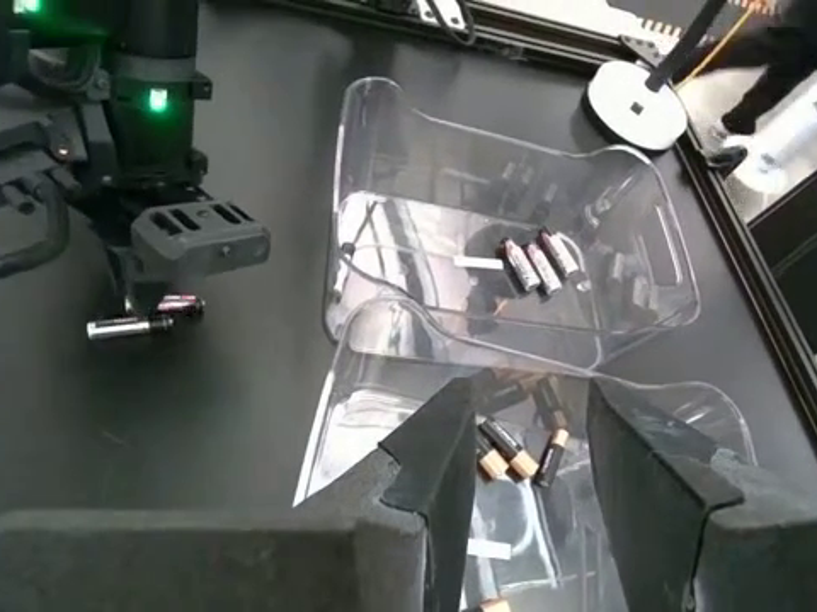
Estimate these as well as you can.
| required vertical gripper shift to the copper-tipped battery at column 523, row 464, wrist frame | Down 16.8 cm |
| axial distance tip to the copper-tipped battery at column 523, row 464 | 20.6 cm |
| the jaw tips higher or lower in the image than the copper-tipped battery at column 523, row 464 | Higher |
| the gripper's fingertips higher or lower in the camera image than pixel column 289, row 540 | Higher |
